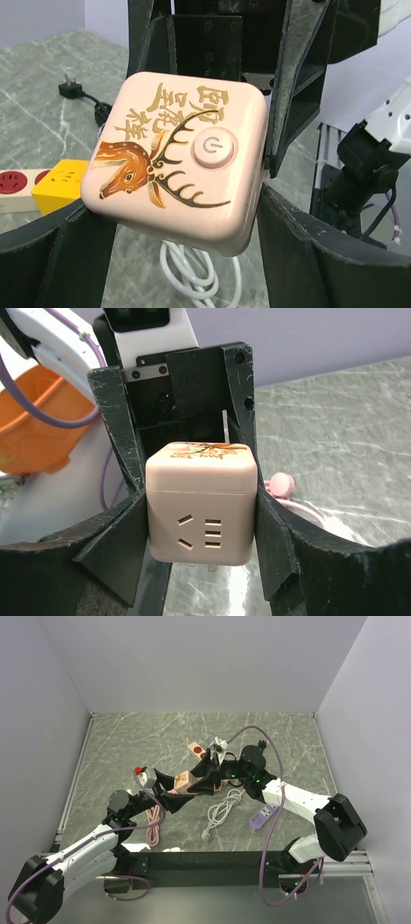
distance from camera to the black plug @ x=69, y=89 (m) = 0.560
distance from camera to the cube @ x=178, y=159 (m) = 0.097
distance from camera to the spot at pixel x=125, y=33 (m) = 0.832
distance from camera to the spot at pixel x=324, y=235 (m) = 0.086
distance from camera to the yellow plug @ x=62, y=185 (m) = 0.306
